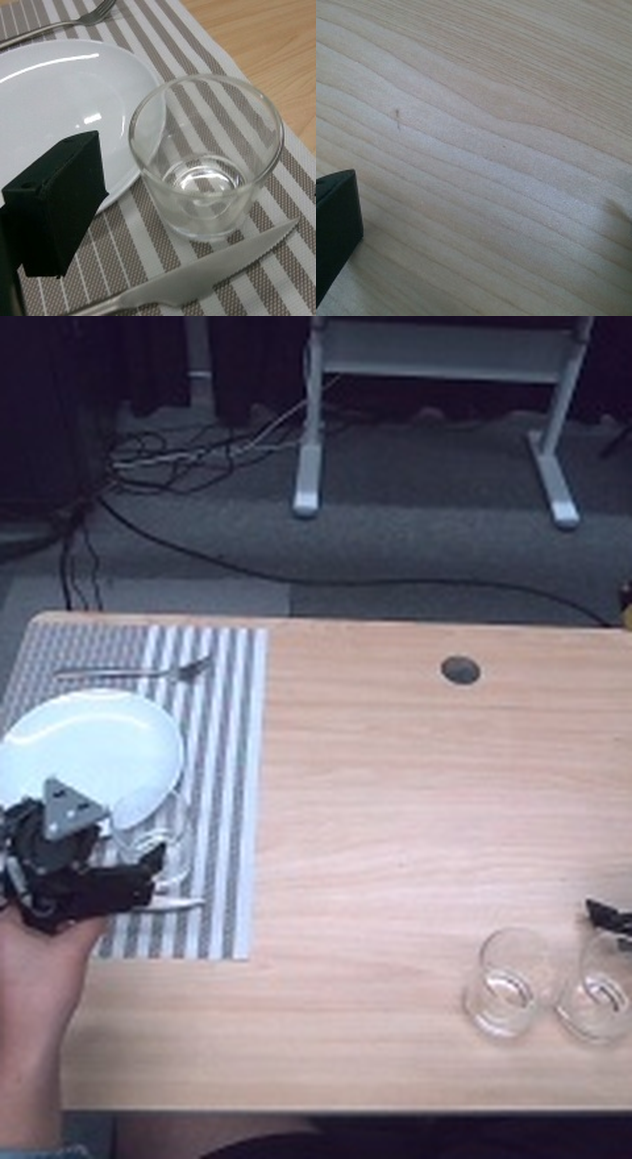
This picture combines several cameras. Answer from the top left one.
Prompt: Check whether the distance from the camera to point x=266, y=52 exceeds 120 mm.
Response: Yes

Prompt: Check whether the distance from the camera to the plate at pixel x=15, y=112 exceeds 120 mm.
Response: Yes

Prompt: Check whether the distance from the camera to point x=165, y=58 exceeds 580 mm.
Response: No

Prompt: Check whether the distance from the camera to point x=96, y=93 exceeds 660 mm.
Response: No

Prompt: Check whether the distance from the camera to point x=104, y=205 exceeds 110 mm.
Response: Yes

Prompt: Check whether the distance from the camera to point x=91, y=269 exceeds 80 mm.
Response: Yes

